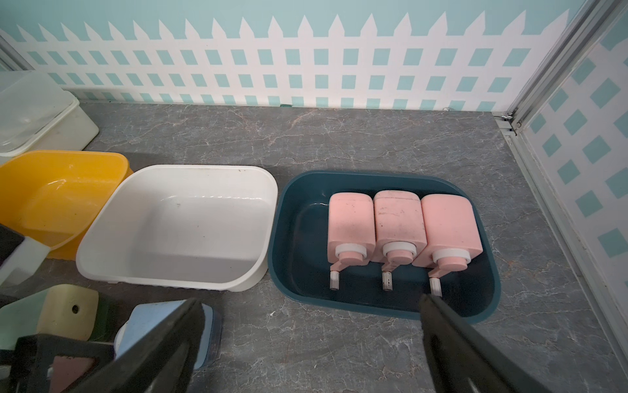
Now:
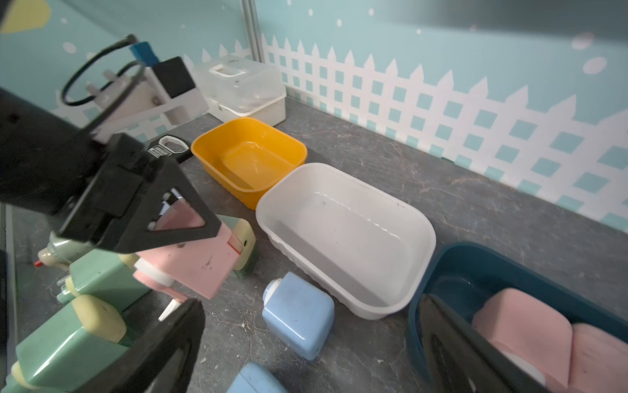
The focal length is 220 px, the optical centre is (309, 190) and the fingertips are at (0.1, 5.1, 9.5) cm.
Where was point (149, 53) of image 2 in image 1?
out of view
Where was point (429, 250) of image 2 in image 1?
[275, 196]
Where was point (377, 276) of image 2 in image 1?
[251, 242]
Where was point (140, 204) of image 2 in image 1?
out of view
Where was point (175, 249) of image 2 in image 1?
out of view
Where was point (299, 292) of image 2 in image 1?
[152, 319]
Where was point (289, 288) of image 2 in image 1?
[140, 323]
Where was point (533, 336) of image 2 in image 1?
[350, 222]
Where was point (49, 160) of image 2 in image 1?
out of view
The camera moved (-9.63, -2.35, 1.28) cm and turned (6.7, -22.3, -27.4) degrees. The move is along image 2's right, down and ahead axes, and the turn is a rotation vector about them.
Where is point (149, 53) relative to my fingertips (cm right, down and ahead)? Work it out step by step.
In image 1: out of view, so can't triangulate
Depth ~ 18.1 cm
Right of the camera ~ -13.2 cm
Down from the camera ~ -10.5 cm
Offset = (right, down, depth) - fingertips = (-13.2, -10.5, 18.1) - (0.1, 5.1, 9.5) = (-13.3, -15.6, 8.6) cm
Between the fingers? no
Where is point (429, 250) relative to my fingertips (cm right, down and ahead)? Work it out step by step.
In image 1: (275, 196)
Lens distortion: small
With the camera's turn undone = (275, 196) rotated by (-6.7, 22.3, 27.4) degrees = (353, 225)
Shift in x = 353 - 429 = -76 px
Pixels from centre = 353 - 309 = 44 px
Depth = (focal length * move right - pixels from centre * move ahead) / shift = (220 * (-9.63) - 44 * 1.28) / (-76) = (-2118.6 - 56.32) / (-76) = -2174.92 / (-76) = 28.6 cm
Right of the camera ~ 15.7 cm
Down from the camera ~ 7.3 cm
Offset = (right, down, depth) - fingertips = (15.7, 7.3, 28.6) - (0.1, 5.1, 9.5) = (15.6, 2.2, 19.1) cm
Between the fingers? no
